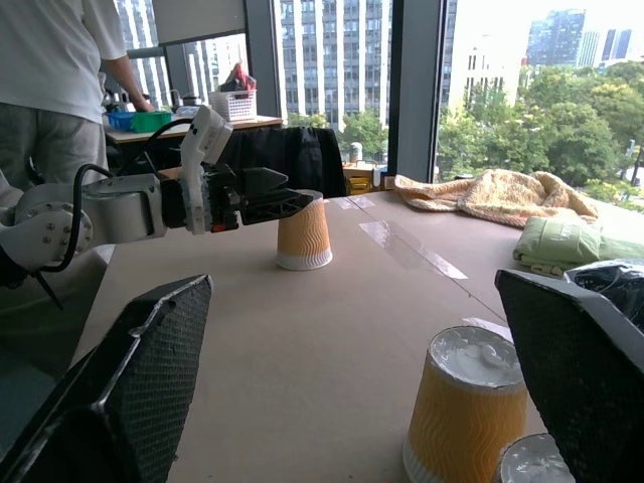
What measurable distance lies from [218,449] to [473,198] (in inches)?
22.06

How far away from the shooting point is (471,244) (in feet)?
1.777

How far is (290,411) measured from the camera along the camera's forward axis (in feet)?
0.970

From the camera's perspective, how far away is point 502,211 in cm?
63.5

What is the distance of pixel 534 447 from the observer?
0.159 metres

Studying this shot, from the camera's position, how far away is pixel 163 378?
2.84 inches

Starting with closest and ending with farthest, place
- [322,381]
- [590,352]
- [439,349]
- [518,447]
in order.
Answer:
1. [590,352]
2. [518,447]
3. [439,349]
4. [322,381]

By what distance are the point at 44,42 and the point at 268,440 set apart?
1.120 m

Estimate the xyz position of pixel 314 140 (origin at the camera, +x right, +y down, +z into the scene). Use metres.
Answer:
(-0.005, -0.280, 1.116)

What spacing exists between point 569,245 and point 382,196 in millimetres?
358

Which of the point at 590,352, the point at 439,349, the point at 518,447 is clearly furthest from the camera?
the point at 439,349

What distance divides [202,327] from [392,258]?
440 mm

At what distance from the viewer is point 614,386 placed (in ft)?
0.205

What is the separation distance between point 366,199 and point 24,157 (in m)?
0.843

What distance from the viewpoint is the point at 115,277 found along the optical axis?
1.672ft

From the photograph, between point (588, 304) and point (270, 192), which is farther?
point (270, 192)

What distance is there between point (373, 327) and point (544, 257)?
234 millimetres

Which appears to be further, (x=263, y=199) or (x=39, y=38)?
(x=39, y=38)

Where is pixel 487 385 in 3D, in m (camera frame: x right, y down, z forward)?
(0.086, 0.073, 0.199)

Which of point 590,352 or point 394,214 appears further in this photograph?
point 394,214

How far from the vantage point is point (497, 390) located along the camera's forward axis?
196mm

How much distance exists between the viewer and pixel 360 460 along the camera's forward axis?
0.253m

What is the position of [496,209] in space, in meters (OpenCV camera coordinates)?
(0.292, -0.050, 0.642)
